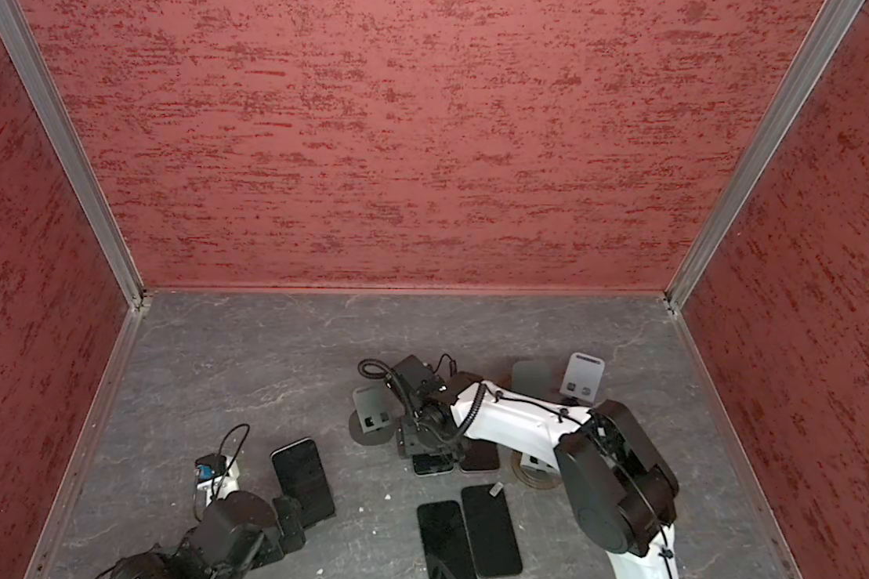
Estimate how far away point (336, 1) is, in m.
0.812
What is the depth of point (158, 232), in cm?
115.4
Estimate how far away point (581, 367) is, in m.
0.996
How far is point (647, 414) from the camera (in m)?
1.049
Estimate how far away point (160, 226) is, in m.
1.139
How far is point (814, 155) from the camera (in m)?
0.891
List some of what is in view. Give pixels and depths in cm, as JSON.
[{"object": "black phone", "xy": [491, 525], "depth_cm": 90.3}]
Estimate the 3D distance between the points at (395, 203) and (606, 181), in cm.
39.3
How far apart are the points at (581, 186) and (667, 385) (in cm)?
41.3
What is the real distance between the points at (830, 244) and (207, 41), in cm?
99.0
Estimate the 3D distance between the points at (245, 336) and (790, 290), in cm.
97.9
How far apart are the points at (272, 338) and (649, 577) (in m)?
0.801
